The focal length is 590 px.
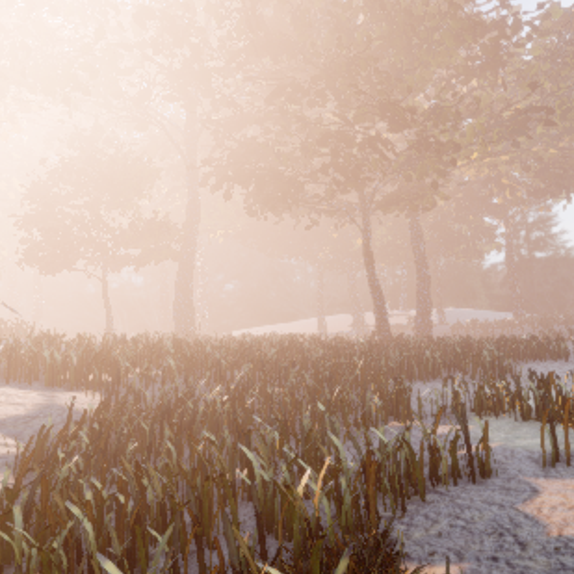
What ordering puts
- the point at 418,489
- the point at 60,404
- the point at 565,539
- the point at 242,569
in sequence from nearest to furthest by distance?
the point at 242,569
the point at 565,539
the point at 418,489
the point at 60,404

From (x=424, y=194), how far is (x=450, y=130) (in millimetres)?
4964

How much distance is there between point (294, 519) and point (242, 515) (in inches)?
102

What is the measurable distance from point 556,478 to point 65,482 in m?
7.18

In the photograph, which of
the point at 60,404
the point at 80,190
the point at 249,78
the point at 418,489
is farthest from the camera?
the point at 80,190

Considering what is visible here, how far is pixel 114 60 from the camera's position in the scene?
3482 centimetres

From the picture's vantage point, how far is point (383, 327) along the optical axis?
117ft

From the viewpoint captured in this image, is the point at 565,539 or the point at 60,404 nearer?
the point at 565,539

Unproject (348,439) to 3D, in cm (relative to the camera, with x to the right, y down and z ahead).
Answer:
(149, 360, 1369)

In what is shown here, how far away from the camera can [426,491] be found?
8.70 metres

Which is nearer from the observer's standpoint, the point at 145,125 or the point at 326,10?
the point at 326,10

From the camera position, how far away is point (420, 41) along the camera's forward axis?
113ft

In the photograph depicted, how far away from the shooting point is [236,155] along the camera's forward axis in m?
35.4

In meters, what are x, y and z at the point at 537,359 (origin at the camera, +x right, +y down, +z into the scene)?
(12.80, 3.71, 29.04)

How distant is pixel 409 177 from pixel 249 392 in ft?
72.7

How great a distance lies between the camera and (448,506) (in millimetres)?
7839

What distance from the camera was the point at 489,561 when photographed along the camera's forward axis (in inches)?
230

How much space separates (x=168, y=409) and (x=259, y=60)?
28757 millimetres

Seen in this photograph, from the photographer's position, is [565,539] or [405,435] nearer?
[565,539]

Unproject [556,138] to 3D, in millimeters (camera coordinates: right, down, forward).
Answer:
(21804, -11841, 47009)

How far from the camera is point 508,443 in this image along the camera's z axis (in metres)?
11.3

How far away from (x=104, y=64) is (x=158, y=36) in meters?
4.82

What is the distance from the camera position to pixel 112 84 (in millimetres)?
37922
